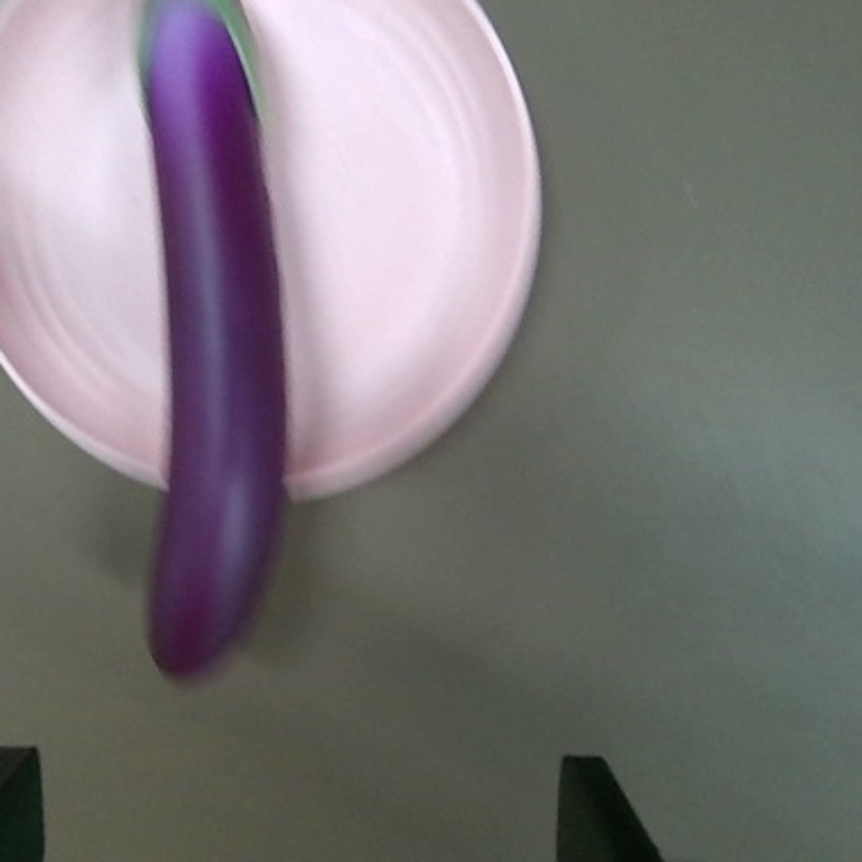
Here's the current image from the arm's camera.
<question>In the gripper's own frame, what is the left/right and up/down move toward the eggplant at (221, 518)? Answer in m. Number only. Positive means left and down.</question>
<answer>+0.032, -0.038</answer>
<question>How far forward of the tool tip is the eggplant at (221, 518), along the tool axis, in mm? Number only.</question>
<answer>117</answer>
